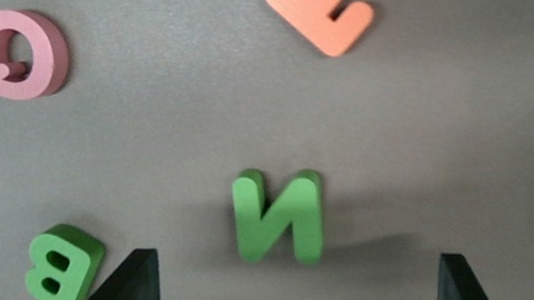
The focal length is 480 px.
Leave the leftmost of the two items and take the other. Which one gets taken, the pink letter at column 1, row 78 or the green letter at column 298, row 204? The green letter.
A robot computes the horizontal offset from the green letter at column 298, row 204 to the pink letter at column 1, row 78 in image pixels, with x increasing rightward. Is that offset positive or negative? Negative.
